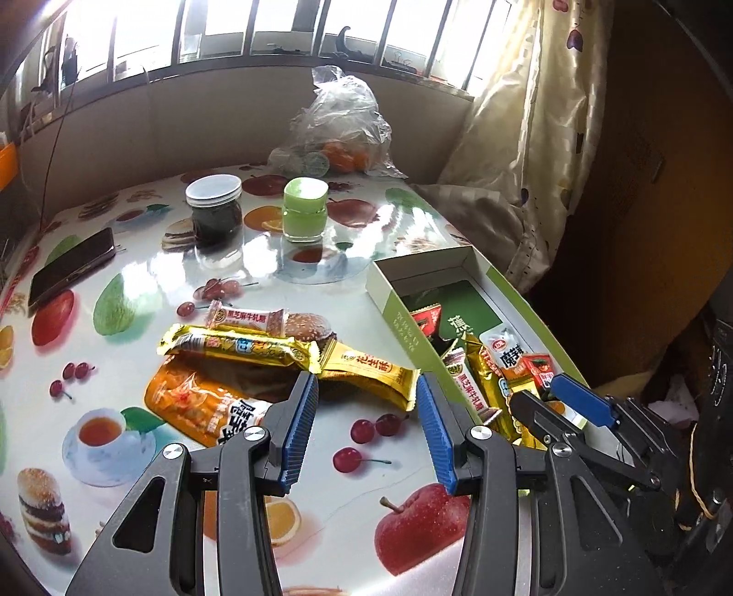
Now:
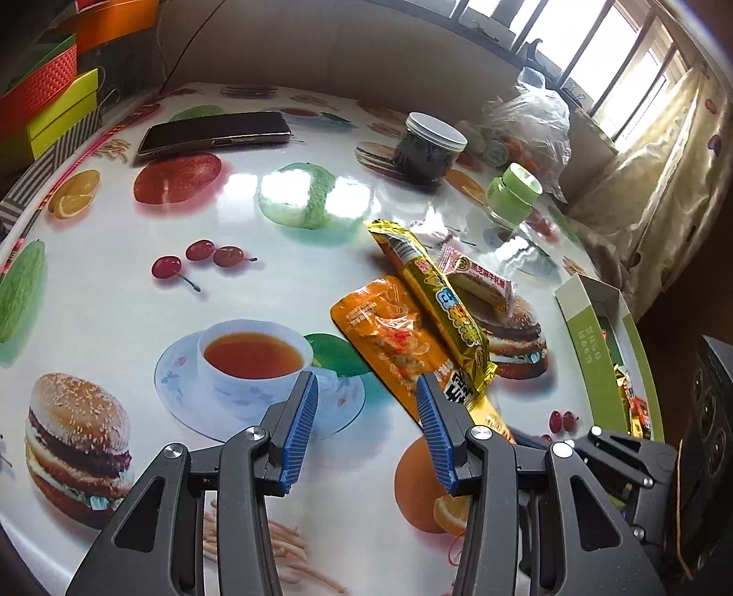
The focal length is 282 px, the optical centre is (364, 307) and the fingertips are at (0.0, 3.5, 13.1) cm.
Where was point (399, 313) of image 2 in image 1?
[182, 379]
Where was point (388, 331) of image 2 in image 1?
[176, 397]
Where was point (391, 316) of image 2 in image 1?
[177, 385]
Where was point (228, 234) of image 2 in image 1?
[80, 354]
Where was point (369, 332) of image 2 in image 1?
[167, 404]
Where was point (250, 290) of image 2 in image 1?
[95, 390]
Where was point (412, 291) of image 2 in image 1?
[189, 359]
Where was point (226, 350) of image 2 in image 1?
[87, 431]
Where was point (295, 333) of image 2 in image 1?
[116, 412]
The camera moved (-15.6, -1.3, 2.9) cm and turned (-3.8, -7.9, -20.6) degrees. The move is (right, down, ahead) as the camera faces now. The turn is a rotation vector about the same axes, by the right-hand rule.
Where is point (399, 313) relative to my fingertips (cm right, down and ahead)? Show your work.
Match in image 1: (182, 379)
Lens distortion: too large to triangulate
Estimated depth: about 16.9 cm
Right of the camera = (x - centre x) * depth / focal length = (399 - 364) * 16.9 / 282 = 2.1 cm
Down from the camera = (y - centre y) * depth / focal length = (313 - 307) * 16.9 / 282 = 0.4 cm
From the fingertips = (right, down, depth) - fingertips = (2.1, 0.4, 16.9) - (0.0, 3.5, 13.1) = (2.1, -3.1, 3.8) cm
Between the fingers? no
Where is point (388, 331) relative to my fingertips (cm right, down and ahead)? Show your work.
Match in image 1: (176, 397)
Lens distortion: too large to triangulate
Estimated depth: about 16.0 cm
Right of the camera = (x - centre x) * depth / focal length = (388 - 364) * 16.0 / 282 = 1.4 cm
Down from the camera = (y - centre y) * depth / focal length = (331 - 307) * 16.0 / 282 = 1.4 cm
From the fingertips = (right, down, depth) - fingertips = (1.4, 1.4, 16.0) - (0.0, 3.5, 13.1) = (1.4, -2.1, 2.9) cm
Between the fingers? no
